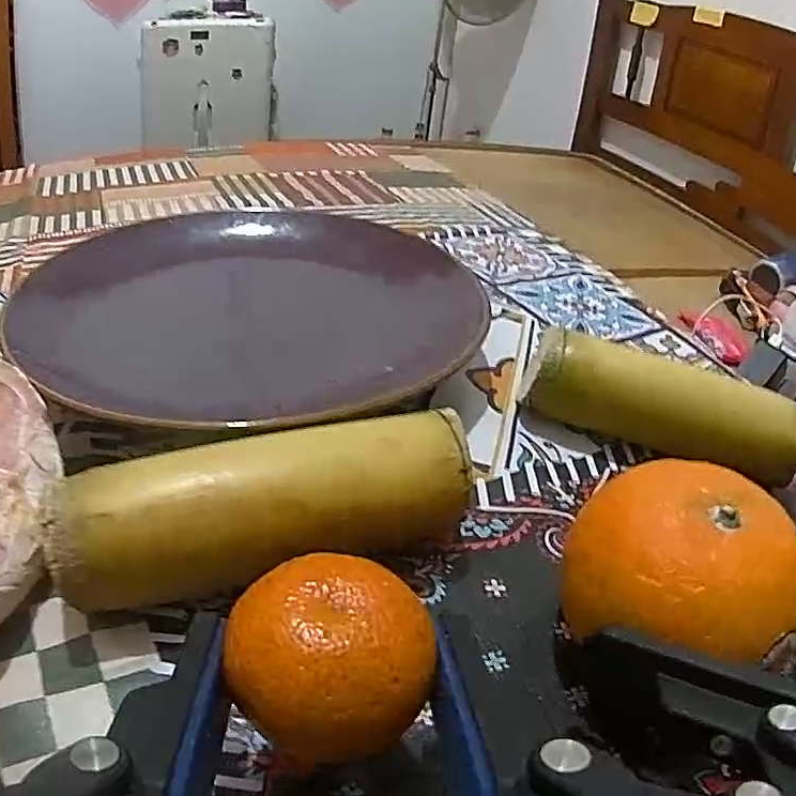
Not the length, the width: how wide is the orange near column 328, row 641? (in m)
0.034
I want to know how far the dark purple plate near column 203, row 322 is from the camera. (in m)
0.259
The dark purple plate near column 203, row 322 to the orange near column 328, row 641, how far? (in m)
0.189
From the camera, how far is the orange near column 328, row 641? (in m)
0.099
